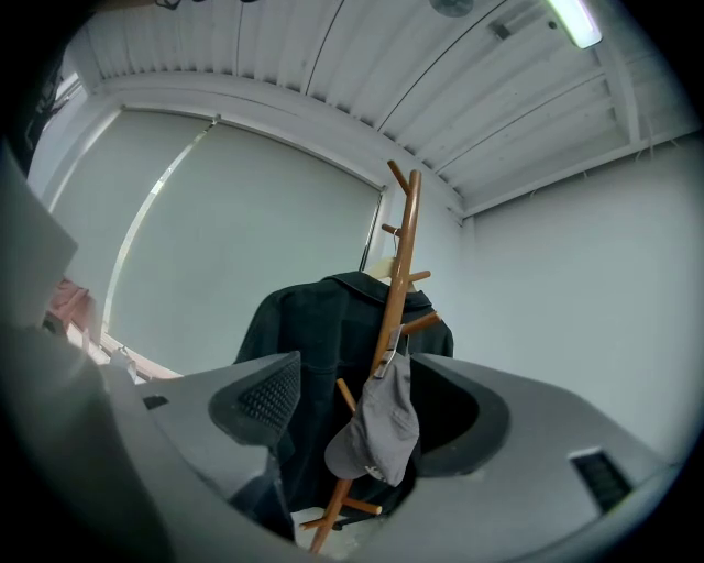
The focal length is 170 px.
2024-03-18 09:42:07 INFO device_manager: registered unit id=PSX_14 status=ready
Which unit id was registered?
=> PSX_14
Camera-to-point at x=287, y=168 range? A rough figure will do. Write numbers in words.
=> one thousand two hundred seventy-seven millimetres
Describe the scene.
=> A wooden coat stand holds a dark jacket on a hanger and a grey cap in the corner of a white-walled room. Pale blinds cover the window behind it, and a bright light is on the ceiling. The grey and black gripper jaws reach in from the lower part of the view.
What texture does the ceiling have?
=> Ridged, corrugated panels
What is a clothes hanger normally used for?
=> It is used to hang up clothes such as jackets and shirts so they keep their shape.
